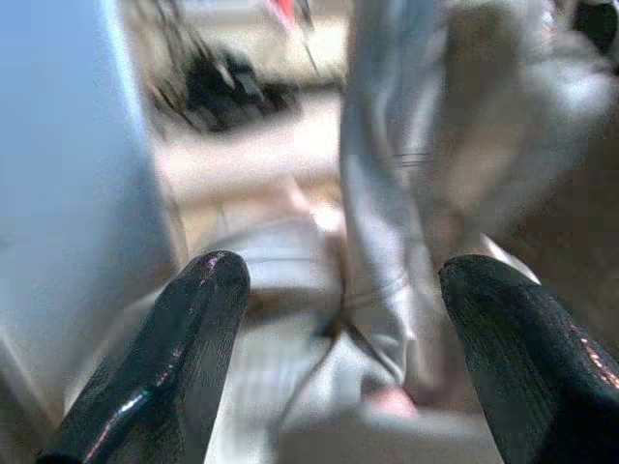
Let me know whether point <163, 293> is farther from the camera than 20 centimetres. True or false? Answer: false
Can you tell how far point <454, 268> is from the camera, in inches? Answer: 3.8 inches
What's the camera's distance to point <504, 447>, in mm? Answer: 75 millimetres
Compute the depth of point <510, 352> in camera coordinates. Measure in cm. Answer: 6.9 centimetres
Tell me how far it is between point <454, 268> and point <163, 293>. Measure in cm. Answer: 6.7 centimetres
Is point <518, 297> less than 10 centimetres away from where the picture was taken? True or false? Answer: true
